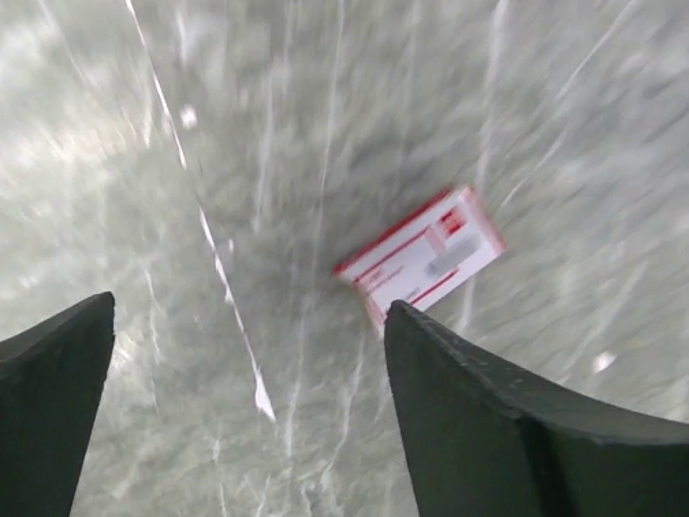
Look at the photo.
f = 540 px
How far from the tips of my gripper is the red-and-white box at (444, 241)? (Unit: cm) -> 13.5 cm
